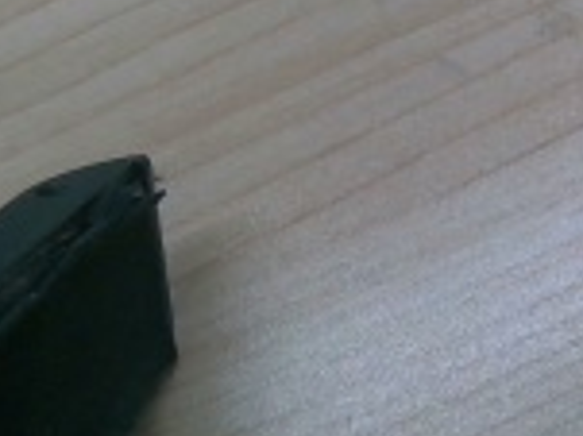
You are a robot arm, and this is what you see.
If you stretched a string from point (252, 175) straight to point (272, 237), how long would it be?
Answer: approx 0.009m
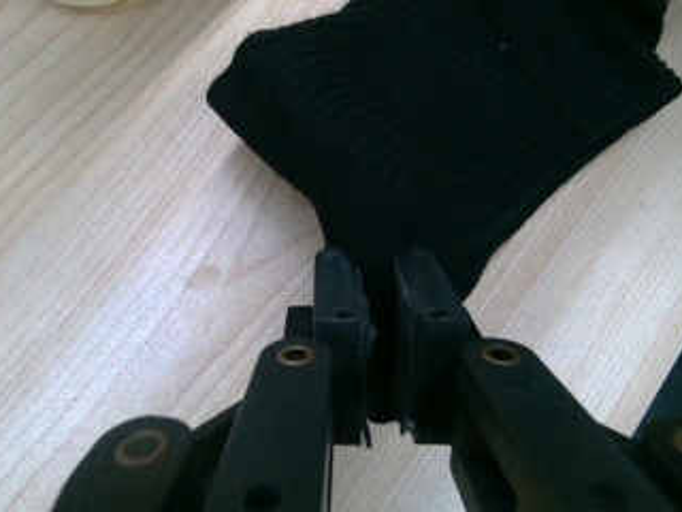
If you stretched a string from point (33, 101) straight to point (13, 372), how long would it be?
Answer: approx 0.081m
